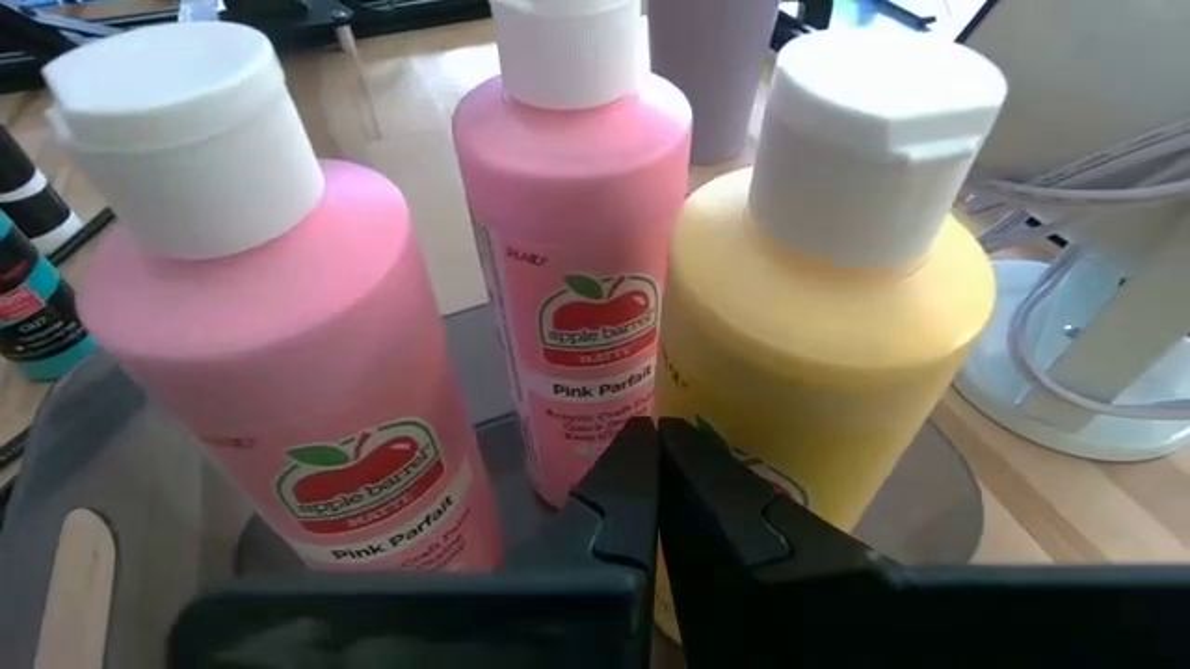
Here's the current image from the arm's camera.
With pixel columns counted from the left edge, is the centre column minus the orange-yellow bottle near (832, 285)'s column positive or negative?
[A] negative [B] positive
A

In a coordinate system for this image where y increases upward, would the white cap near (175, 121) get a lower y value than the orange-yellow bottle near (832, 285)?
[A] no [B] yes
A

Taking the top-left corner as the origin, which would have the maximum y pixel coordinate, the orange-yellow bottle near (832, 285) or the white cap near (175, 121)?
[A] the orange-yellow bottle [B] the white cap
A

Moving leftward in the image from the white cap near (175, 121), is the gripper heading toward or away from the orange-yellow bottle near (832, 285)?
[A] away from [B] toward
A

